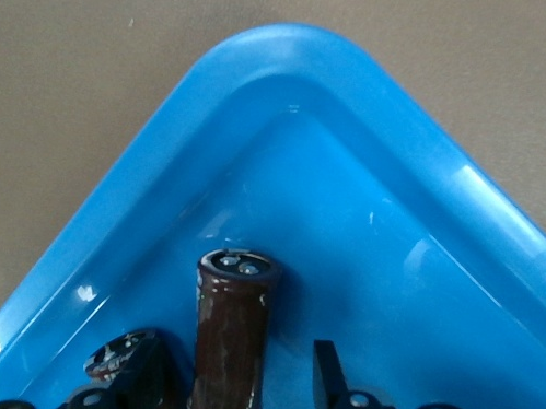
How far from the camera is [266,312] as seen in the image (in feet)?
0.467

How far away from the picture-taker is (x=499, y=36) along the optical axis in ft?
0.445

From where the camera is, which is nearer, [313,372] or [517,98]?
[517,98]

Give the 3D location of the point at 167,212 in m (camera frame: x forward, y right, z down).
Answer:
(0.154, -0.038, 0.003)

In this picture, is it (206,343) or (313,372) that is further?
(313,372)

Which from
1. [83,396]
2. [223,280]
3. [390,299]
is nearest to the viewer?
[83,396]

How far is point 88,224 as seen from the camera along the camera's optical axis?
0.452 feet

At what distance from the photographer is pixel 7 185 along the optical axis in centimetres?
17.7

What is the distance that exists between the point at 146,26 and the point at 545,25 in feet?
0.432

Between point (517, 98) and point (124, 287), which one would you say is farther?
point (124, 287)

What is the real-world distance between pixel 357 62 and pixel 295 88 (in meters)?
0.021

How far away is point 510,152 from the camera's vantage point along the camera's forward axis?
0.142 m

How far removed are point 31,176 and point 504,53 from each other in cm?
18.3

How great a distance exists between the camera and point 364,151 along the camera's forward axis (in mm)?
144

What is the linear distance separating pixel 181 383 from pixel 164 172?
93 millimetres

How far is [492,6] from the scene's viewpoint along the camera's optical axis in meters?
0.134

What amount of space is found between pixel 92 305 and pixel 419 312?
12.9 cm

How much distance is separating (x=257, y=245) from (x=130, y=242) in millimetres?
46

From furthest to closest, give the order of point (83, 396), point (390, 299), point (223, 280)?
point (390, 299) → point (223, 280) → point (83, 396)

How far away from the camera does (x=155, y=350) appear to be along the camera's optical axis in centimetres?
14.8

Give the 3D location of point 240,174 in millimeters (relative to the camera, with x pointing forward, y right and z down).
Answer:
(155, -12, -11)

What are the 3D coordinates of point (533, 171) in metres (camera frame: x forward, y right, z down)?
(0.143, 0.087, -0.011)

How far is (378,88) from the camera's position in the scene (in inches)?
4.49
